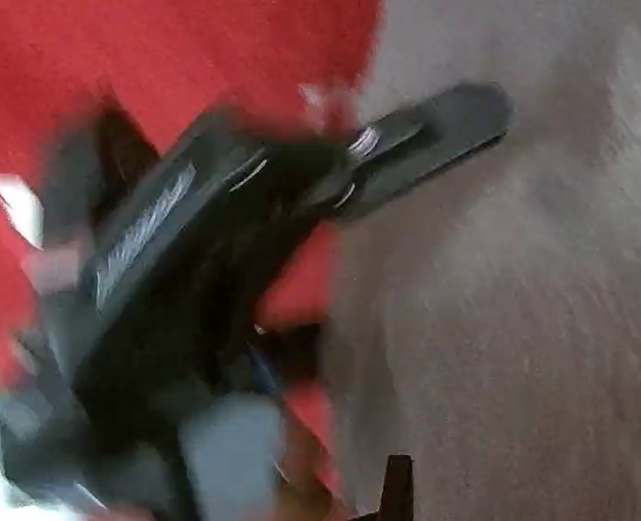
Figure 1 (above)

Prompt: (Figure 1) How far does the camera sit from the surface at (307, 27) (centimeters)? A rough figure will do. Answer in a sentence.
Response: The camera sees the surface at (307, 27) at a depth of 27 cm.

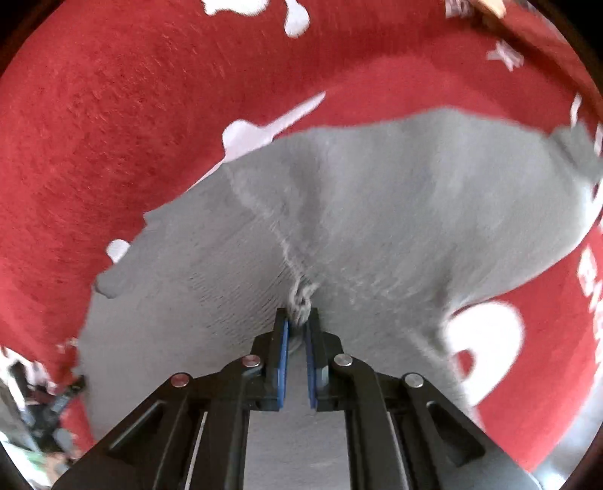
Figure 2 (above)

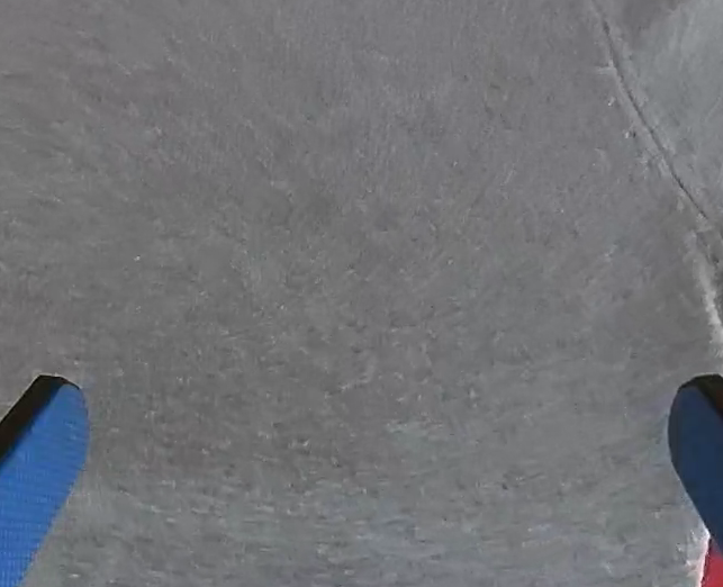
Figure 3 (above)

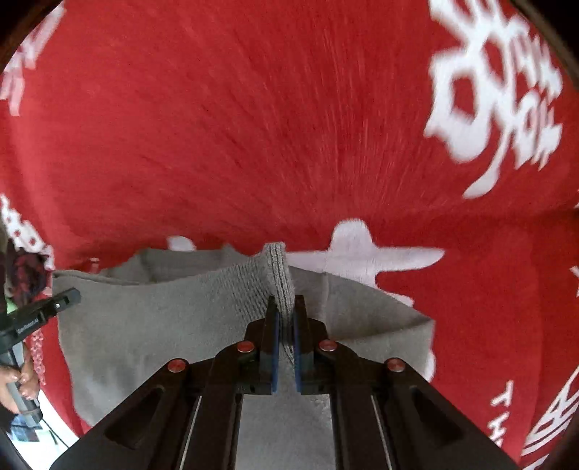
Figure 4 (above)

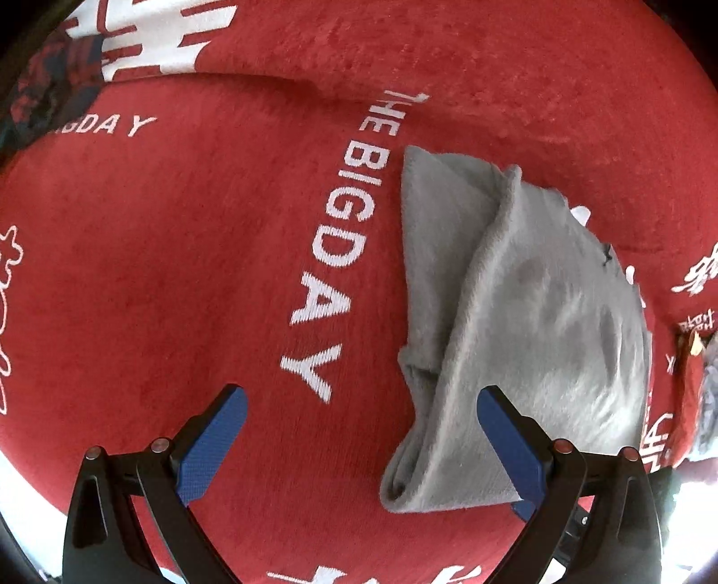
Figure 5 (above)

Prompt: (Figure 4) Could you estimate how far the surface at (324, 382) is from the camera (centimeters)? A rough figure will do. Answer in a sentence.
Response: The z-distance from the camera to the surface at (324, 382) is 6 cm.

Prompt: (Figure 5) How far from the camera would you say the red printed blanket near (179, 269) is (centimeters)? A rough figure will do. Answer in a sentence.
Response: As far as I can tell, the red printed blanket near (179, 269) is 14 cm from the camera.

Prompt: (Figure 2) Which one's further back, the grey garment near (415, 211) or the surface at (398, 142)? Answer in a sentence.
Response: Given the grey garment near (415, 211) and the surface at (398, 142), the farther one from the lens is the surface at (398, 142).

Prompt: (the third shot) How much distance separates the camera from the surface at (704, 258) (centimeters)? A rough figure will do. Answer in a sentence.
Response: The image puts the surface at (704, 258) at a depth of 19 cm.

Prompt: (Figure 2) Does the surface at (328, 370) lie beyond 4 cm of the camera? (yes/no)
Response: yes

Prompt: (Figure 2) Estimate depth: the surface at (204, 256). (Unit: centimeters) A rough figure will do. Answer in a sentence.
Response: The surface at (204, 256) appears at a camera distance of 16 cm.

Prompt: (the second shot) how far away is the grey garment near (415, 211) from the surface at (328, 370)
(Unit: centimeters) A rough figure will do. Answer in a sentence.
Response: The direct distance between the surface at (328, 370) and the grey garment near (415, 211) works out to 9 cm.

